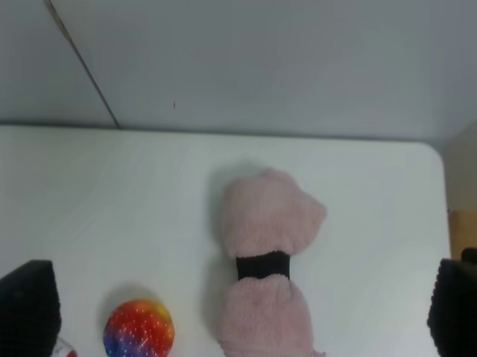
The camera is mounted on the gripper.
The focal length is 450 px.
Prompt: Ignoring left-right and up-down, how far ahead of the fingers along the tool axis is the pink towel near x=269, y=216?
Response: approximately 26.8 centimetres

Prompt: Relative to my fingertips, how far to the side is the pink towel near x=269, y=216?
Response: right by 3.2 centimetres

